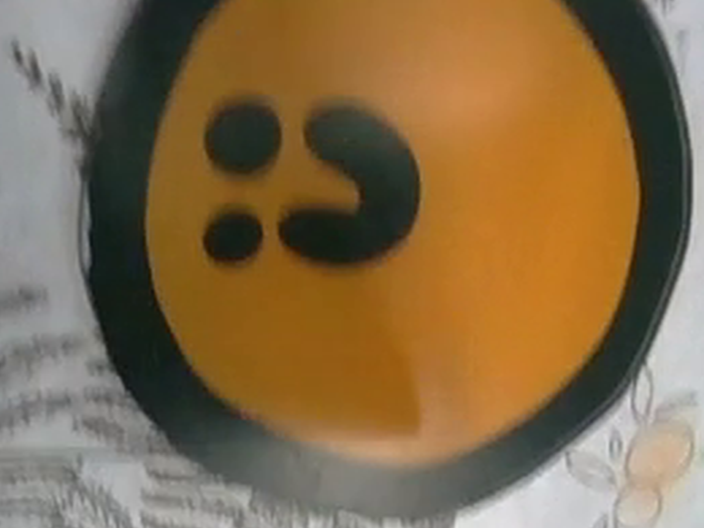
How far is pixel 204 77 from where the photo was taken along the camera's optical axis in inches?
5.42

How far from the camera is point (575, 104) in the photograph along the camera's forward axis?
0.518ft

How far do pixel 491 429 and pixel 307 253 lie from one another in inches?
1.67

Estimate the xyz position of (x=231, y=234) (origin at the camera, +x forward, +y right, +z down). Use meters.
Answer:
(0.145, -0.015, -0.003)

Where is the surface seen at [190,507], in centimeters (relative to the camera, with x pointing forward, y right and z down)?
(15.6, -2.2, 3.3)

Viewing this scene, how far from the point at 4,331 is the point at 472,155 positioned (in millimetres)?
63

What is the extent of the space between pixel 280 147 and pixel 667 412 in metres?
0.08

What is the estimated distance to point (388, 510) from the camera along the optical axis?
0.17 m

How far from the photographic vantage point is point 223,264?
0.15 meters

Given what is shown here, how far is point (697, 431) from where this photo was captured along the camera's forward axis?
0.19 meters

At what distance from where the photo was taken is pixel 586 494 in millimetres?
184

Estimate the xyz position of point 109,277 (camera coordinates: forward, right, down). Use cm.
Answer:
(14.1, -3.0, 0.2)

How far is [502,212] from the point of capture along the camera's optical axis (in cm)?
15.9

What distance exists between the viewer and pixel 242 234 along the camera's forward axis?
0.14 meters

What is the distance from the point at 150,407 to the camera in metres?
0.15
